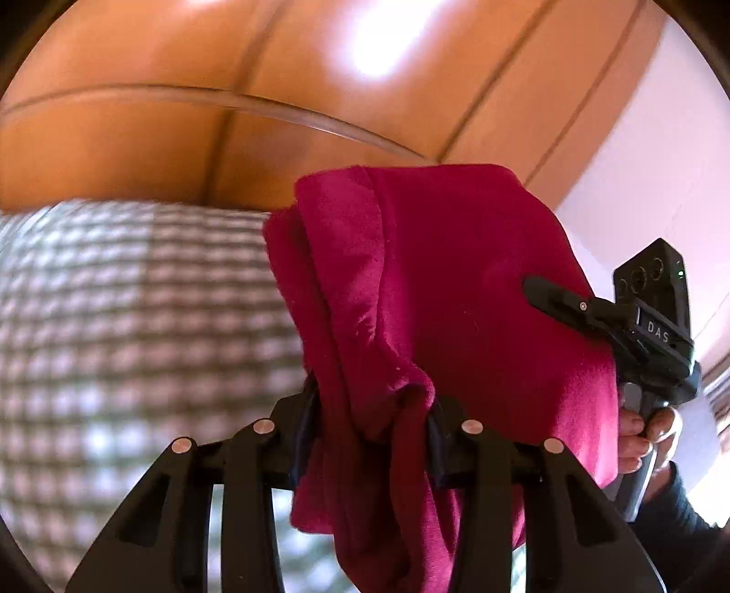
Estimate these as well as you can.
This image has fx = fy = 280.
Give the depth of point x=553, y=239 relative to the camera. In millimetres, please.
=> 175
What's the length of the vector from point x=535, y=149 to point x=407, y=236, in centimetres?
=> 73.0
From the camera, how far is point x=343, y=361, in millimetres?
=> 101
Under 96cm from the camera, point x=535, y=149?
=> yes
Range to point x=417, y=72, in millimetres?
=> 326
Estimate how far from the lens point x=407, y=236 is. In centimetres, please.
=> 16.3
